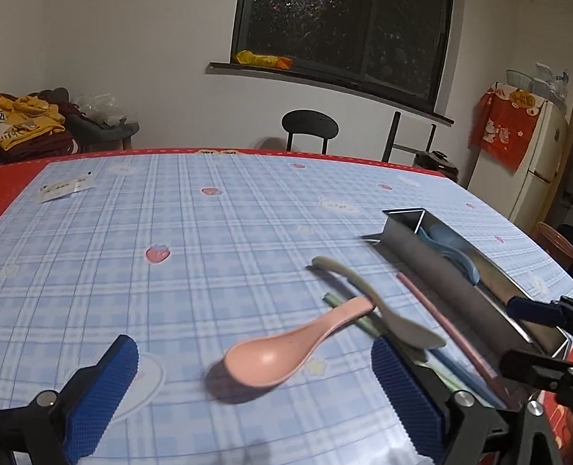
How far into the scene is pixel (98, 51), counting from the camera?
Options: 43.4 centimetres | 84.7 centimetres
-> 84.7 centimetres
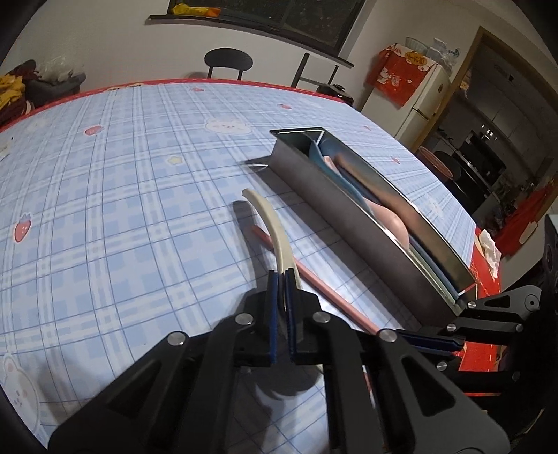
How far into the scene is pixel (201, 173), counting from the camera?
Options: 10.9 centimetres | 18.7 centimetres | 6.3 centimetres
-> 18.7 centimetres
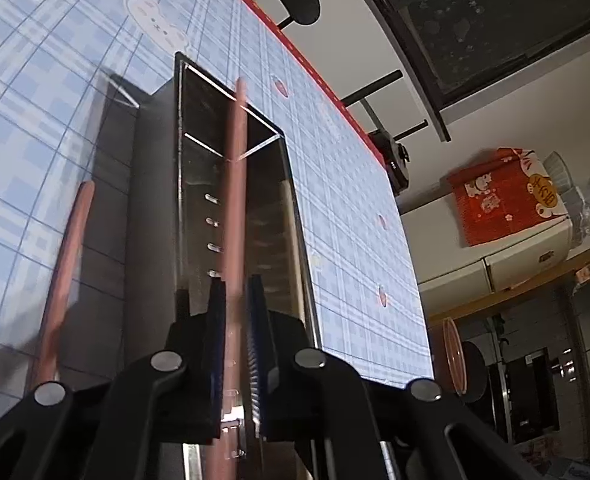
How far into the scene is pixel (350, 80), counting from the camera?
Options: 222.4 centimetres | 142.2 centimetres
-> 142.2 centimetres
